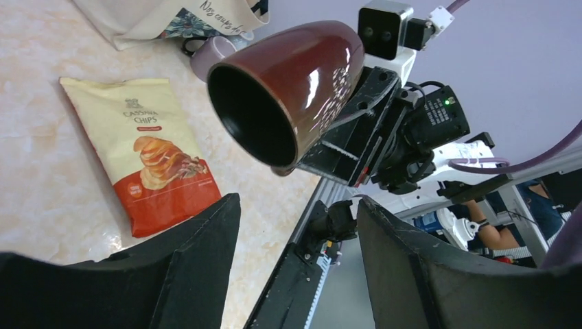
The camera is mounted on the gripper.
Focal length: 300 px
**Question:** If I'm looking through this camera, how far away is the spot at pixel (382, 40)?
**Answer:** 25.7 cm

**Question:** Find how much deeper the spot at pixel (517, 96) is than the spot at pixel (29, 179) in this image.
**Answer:** 32.4 cm

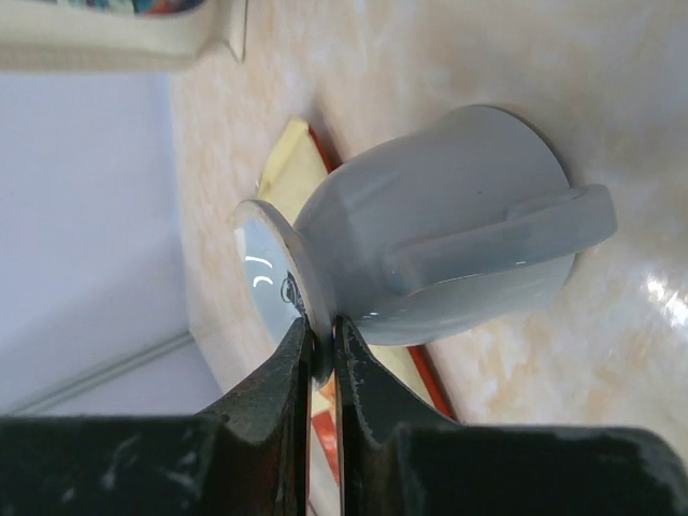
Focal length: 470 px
**Question:** If I'm looking through this camera, how far away is the spot at pixel (233, 312)?
**Answer:** 61.9 cm

**Question:** Find how much deeper the spot at pixel (86, 240) is than the spot at pixel (168, 82) in this image.
**Answer:** 14.9 cm

